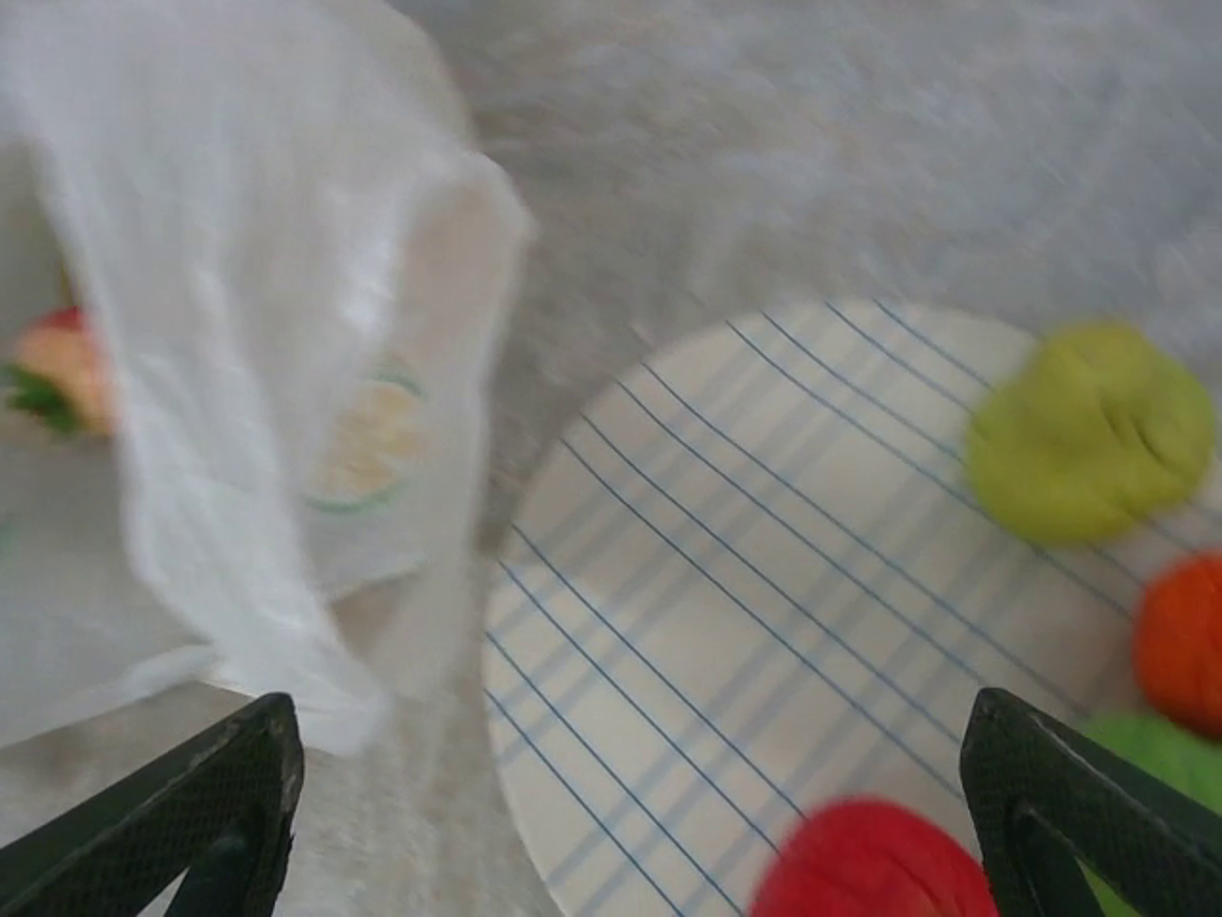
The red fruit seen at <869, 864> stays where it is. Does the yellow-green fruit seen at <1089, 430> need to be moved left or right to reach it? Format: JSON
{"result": "left"}
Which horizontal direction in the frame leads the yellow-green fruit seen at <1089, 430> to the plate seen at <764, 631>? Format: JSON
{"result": "left"}
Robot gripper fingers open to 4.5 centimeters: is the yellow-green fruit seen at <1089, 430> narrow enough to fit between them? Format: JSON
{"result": false}
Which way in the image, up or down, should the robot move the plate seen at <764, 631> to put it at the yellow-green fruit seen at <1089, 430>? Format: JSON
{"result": "up"}
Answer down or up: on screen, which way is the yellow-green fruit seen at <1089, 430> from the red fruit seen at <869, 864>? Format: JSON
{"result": "up"}
